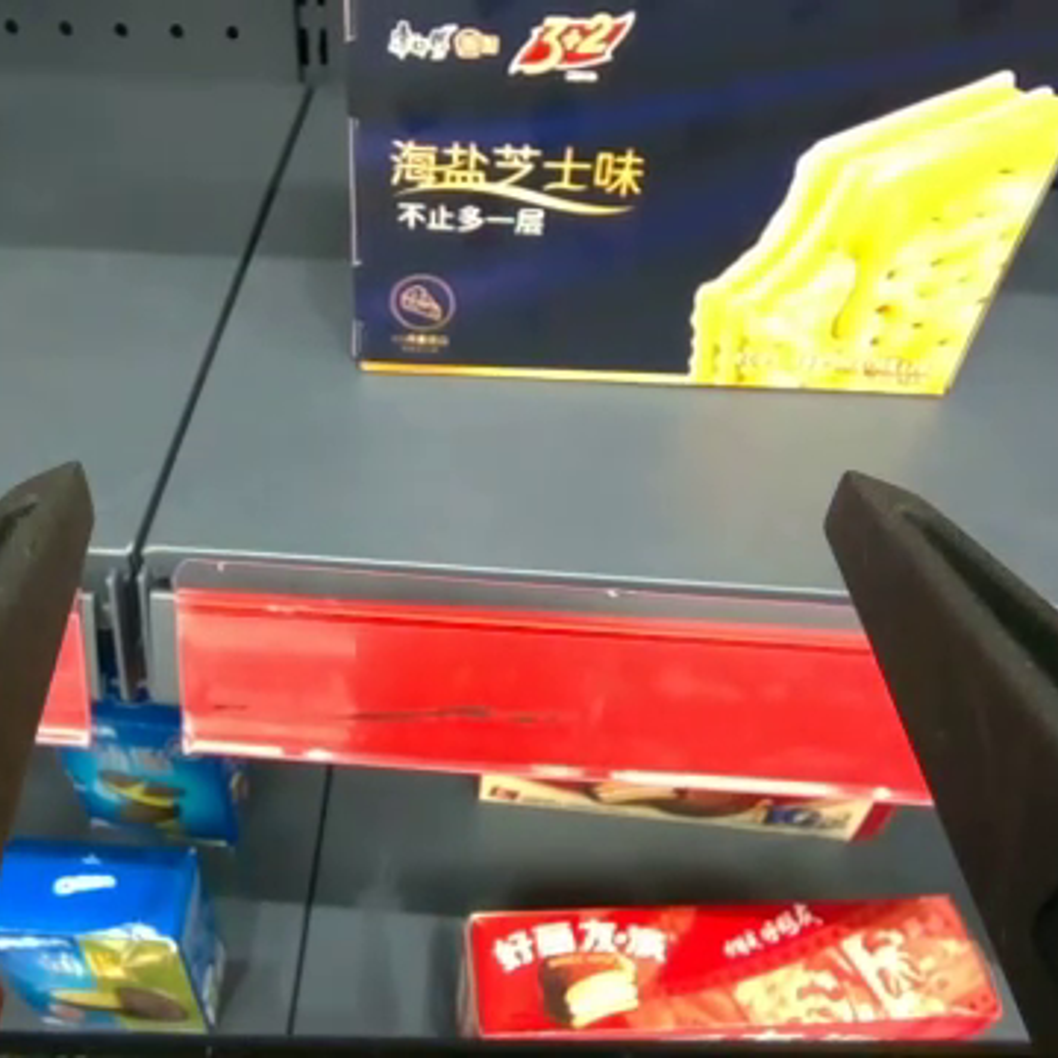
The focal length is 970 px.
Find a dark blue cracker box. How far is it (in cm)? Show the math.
Pixel: (692, 192)
Edge pixels: (354, 196), (1041, 196)
Apparent size = 1041 - 354 = 687 px
Real size ≈ 16.3 cm
Depth = focal length · real size / apparent size = 970 · 16.3 / 687 = 23.0 cm
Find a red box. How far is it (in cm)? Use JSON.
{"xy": [856, 968], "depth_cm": 45.6}
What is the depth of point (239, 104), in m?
0.418
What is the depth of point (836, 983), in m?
0.452
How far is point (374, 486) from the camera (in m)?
0.241
